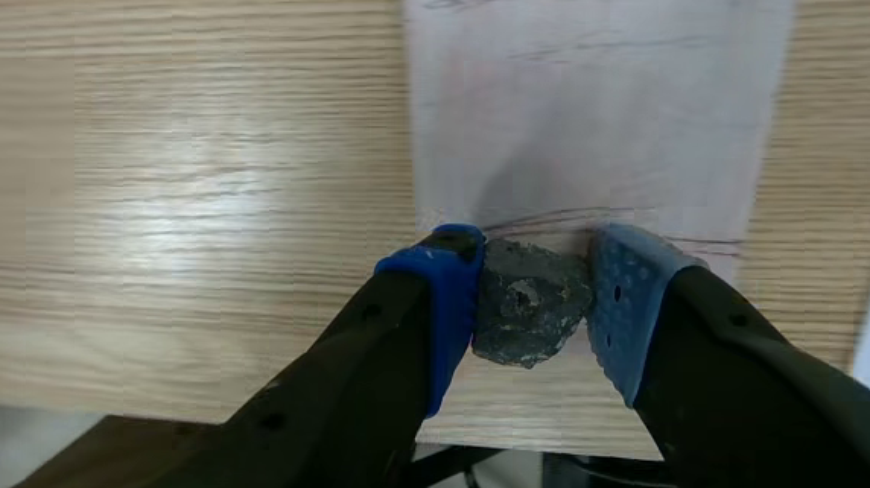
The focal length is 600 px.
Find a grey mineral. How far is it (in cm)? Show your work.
Position in the image: (522, 310)
Opposite edges: (478, 297), (585, 316)
Apparent span = √((585 - 478)² + (316 - 297)²) = 109 px
Real span ≈ 2.3 cm
Distance from the camera = focal length × real span / apparent span = 600 × 2.3 / 109 = 12.7 cm
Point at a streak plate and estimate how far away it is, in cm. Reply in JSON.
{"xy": [601, 81], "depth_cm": 10.0}
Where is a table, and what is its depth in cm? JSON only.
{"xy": [175, 95], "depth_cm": 12.5}
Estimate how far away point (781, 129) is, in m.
0.111
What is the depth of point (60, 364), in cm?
17.5
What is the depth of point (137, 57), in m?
0.122
